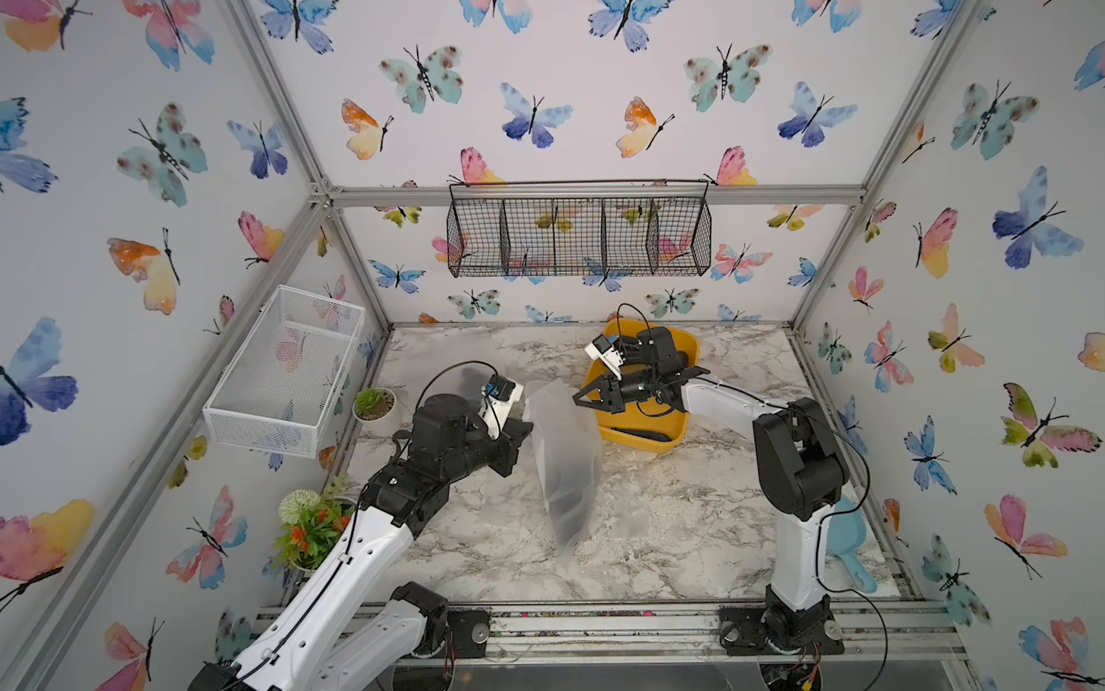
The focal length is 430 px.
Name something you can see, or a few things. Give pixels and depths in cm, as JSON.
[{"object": "aluminium front rail", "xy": [673, 634], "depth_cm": 76.4}, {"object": "small white potted succulent", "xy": [372, 408], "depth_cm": 94.7}, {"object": "eggplant in tray front", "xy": [661, 437], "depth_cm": 96.1}]
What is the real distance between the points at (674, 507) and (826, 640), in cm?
32.6
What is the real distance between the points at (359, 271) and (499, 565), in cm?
78.3
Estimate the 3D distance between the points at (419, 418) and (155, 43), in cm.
65.0
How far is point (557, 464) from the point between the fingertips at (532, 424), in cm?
9.9
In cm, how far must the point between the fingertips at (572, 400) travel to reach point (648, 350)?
18.3
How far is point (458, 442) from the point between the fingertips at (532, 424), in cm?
18.5
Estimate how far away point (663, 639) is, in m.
0.752
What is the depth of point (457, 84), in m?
0.812
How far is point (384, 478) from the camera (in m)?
0.526
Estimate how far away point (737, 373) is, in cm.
112.2
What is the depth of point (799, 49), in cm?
76.1
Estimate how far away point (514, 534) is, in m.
0.866
